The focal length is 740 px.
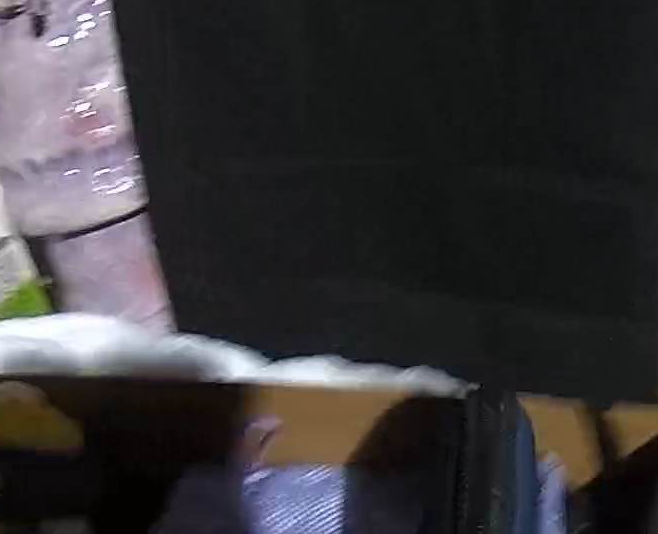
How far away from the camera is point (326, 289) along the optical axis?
0.344 meters

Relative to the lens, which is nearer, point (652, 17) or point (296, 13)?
point (652, 17)

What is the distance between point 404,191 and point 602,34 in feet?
0.344

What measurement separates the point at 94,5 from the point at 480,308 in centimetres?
24.5

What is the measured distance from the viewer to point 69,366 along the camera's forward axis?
1.133 feet

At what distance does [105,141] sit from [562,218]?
23.9 centimetres

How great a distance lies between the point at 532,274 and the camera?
0.287 meters

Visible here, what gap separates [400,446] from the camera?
22.5 cm

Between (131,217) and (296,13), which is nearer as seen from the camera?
(296,13)

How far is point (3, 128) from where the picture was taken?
1.248ft

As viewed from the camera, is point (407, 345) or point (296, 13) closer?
point (296, 13)

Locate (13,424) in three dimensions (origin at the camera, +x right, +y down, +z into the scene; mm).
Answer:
(-106, 46, 228)

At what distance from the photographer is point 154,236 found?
38.7cm

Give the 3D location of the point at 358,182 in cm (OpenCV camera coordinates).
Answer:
(1.2, -3.6, 31.3)

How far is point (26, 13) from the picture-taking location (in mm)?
343

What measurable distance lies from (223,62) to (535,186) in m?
0.145

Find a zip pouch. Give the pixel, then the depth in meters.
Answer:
(494,517), 0.125 meters

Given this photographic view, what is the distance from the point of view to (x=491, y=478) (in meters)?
0.132
